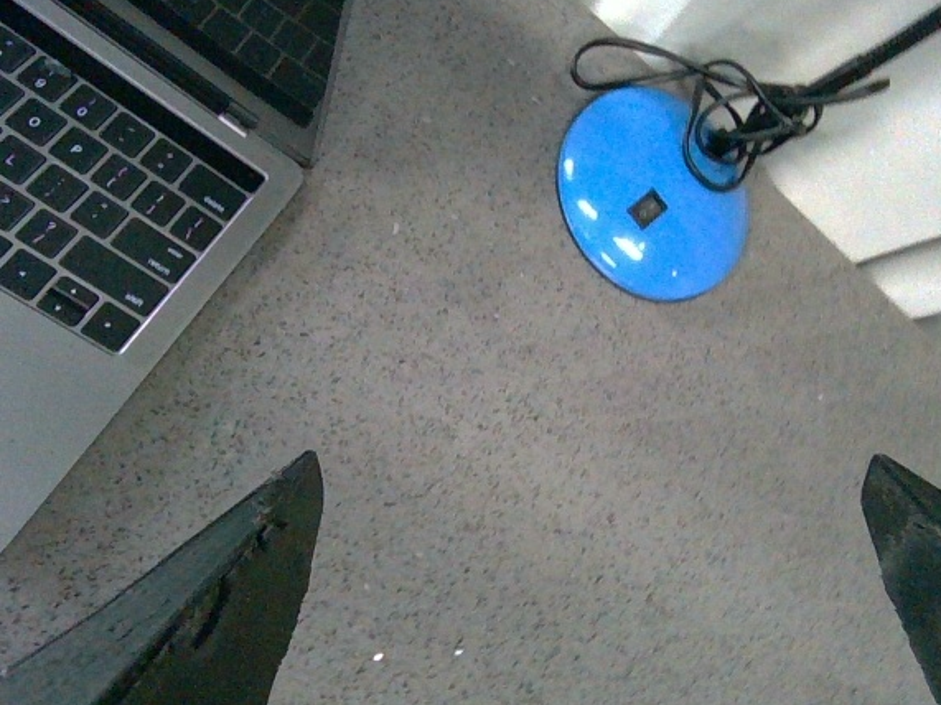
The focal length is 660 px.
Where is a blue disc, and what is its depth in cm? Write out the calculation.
Position in the image: (661, 234)
Endpoints: (586, 107), (709, 288)
Span in pixels = √((709 − 586)² + (288 − 107)²) = 219 px
Real span ≈ 13.5 cm
Distance = focal length × real span ÷ span in pixels = 660 × 13.5 ÷ 219 = 40.7 cm
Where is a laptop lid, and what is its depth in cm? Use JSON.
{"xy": [233, 7], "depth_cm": 31.9}
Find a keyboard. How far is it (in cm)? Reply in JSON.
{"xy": [116, 191], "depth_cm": 28.4}
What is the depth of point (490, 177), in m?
0.373
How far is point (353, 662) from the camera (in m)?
0.300
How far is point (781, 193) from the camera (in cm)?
46.8
